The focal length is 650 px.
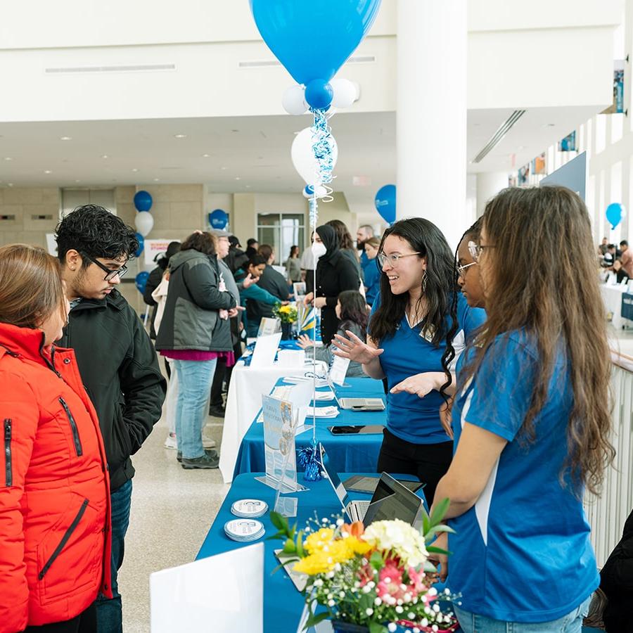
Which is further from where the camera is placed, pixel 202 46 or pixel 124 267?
pixel 202 46

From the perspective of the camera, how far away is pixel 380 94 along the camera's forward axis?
23.6ft

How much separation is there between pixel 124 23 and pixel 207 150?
3.03 meters

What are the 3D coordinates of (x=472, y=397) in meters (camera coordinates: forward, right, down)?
(1.10, 0.26, 0.14)

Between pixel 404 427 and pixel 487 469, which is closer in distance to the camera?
pixel 487 469

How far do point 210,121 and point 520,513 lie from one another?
7302mm

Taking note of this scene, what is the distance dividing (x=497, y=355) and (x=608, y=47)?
22.8ft

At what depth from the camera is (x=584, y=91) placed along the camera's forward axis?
684 cm

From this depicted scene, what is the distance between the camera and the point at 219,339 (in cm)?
420

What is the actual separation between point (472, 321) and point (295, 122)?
6341 mm

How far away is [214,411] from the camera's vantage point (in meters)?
5.64

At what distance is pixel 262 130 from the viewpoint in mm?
8422

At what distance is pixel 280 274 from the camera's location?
21.3ft

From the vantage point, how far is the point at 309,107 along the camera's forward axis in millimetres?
2457

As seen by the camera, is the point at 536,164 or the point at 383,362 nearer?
the point at 383,362

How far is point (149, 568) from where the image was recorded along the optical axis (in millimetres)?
2900

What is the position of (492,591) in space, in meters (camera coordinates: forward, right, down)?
(1.10, 0.30, 0.47)

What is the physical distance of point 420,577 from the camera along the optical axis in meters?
0.86

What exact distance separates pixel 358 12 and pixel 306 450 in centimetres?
154

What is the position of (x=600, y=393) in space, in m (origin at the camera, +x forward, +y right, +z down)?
(1.08, 0.47, 0.13)

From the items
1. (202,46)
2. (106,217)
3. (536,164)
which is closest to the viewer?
(106,217)

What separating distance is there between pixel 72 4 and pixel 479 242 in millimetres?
7526

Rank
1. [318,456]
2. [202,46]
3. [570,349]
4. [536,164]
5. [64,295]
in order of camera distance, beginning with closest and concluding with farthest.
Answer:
1. [570,349]
2. [64,295]
3. [318,456]
4. [202,46]
5. [536,164]
